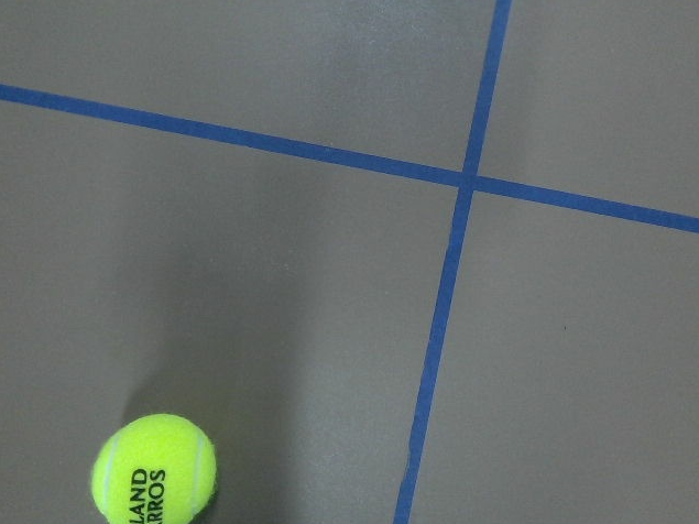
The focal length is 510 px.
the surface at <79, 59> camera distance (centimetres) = 33.4
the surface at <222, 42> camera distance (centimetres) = 33.4
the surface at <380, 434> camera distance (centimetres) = 34.2
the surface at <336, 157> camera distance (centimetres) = 33.7
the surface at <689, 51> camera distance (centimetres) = 33.8
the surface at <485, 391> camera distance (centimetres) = 34.2
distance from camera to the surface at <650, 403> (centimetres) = 34.4
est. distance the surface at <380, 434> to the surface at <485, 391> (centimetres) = 7.7
